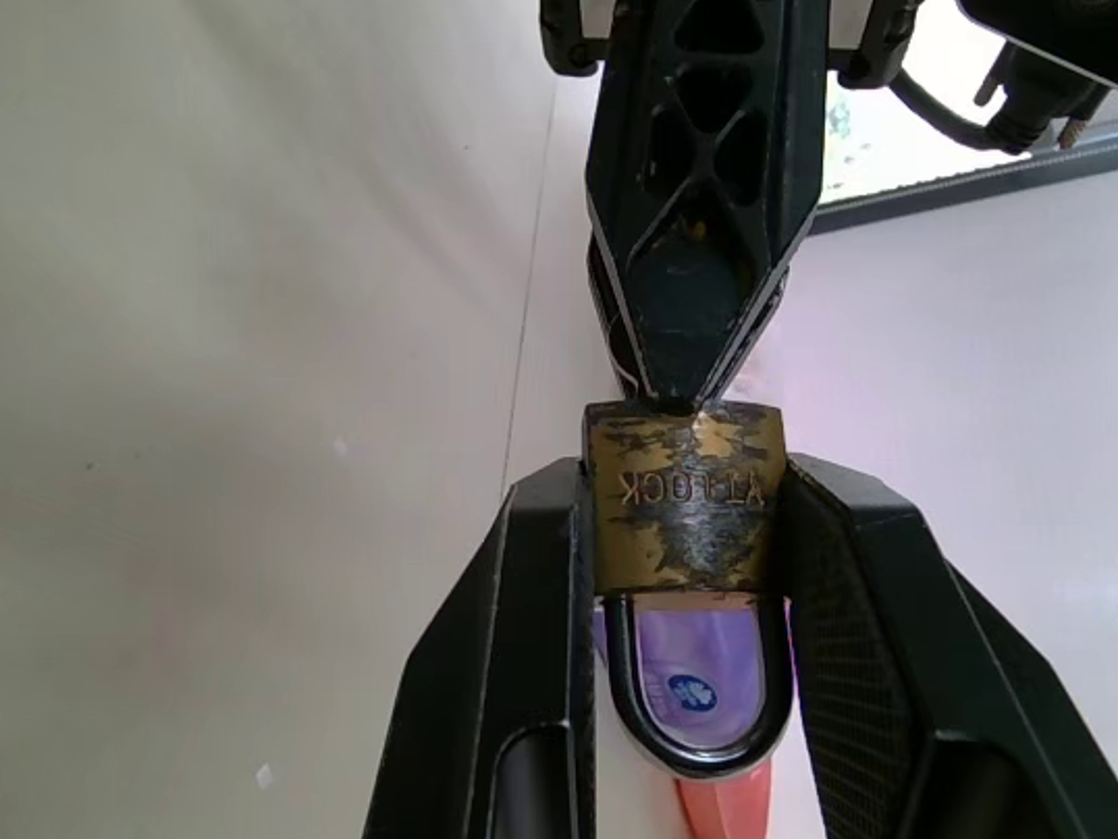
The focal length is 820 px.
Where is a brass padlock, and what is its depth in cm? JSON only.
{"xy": [688, 520], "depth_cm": 9.5}
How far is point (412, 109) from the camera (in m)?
0.350
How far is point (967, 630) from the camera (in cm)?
6.5
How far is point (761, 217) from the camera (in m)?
0.098
